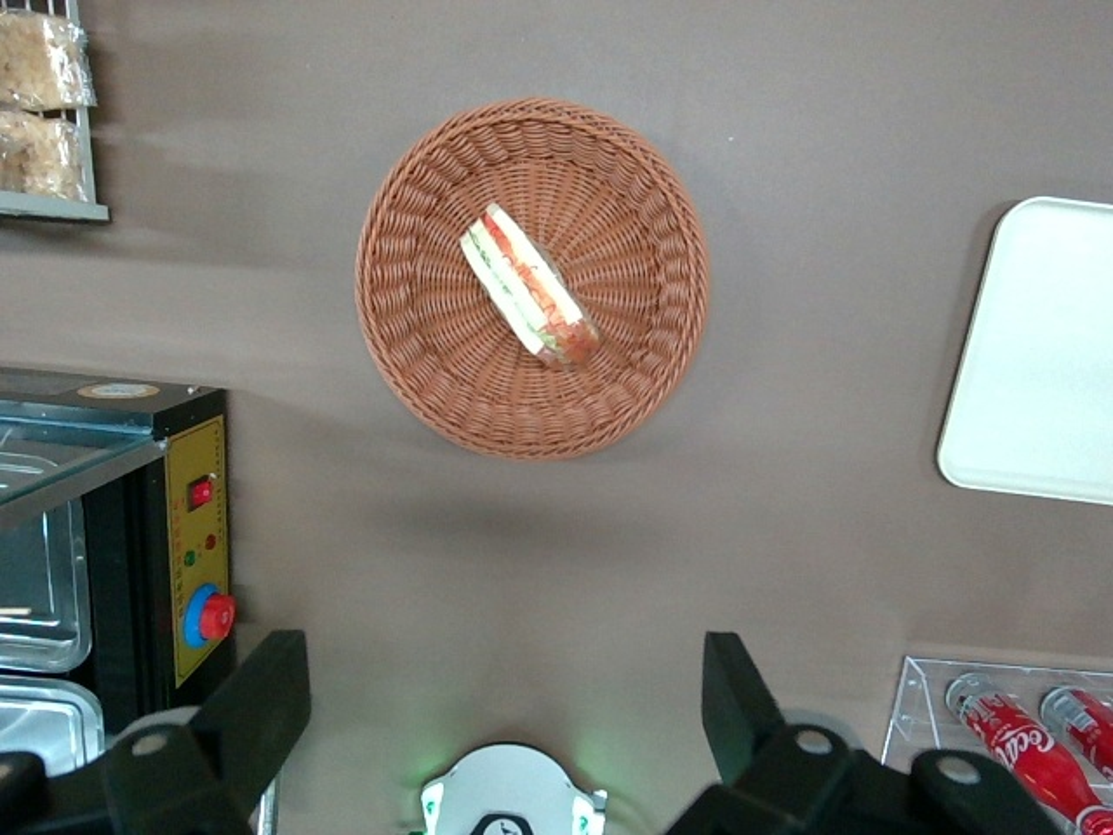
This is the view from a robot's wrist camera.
In the real world, how wide is the round reddish-brown wicker basket, in mm?
292
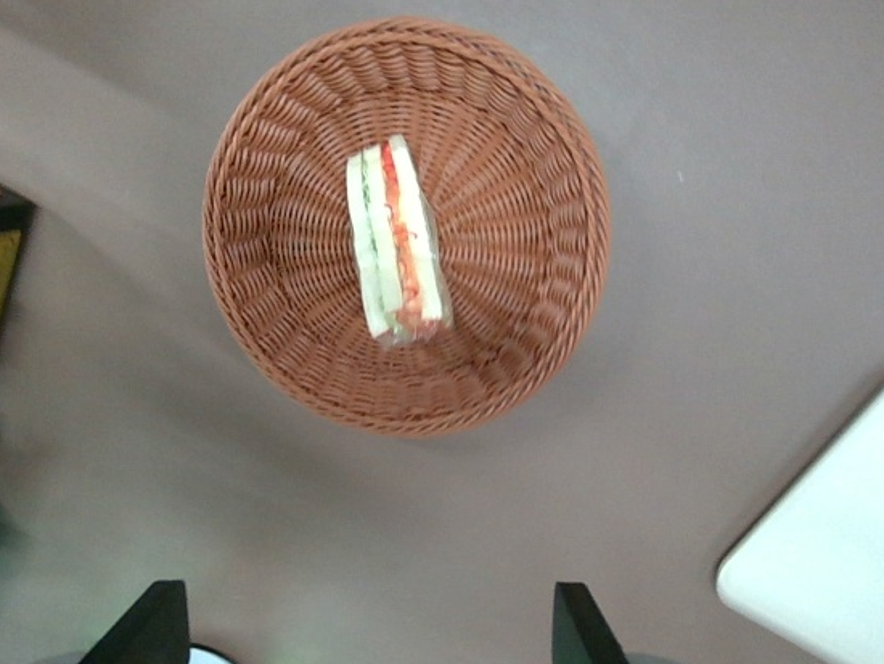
In the real world, how wide is the sandwich, in mm?
54
